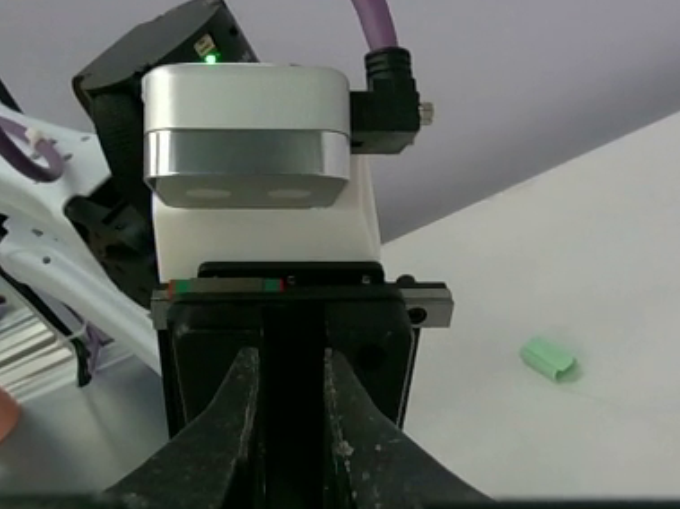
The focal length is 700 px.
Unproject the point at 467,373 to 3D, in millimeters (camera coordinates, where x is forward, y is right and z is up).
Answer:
(574, 103, -97)

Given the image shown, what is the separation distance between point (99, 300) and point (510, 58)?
18.37 inches

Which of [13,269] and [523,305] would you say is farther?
[523,305]

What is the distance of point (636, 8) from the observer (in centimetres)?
69.8

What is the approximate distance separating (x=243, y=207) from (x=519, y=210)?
561mm

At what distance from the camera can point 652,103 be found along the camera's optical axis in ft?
2.504

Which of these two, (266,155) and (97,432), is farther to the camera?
(97,432)

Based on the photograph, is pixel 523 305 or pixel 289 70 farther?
pixel 523 305

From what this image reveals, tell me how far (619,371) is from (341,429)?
0.471m

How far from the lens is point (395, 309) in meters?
0.171

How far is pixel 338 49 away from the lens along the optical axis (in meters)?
0.666

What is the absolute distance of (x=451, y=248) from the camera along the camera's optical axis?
69.1 cm

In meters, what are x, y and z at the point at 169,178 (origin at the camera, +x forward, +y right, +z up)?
(0.136, -0.033, 0.015)

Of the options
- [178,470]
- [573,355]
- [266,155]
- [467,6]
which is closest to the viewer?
[178,470]

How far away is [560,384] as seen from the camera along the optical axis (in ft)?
1.751

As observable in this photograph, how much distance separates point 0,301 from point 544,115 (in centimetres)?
75.2

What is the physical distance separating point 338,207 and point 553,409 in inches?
15.75

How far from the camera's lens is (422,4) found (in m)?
0.657

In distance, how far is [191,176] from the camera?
0.135 meters

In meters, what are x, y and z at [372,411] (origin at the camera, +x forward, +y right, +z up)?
(0.110, 0.005, -0.025)

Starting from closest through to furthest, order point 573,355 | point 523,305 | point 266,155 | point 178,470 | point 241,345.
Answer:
point 178,470 → point 266,155 → point 241,345 → point 573,355 → point 523,305

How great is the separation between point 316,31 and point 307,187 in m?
0.542

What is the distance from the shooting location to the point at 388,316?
0.169 metres
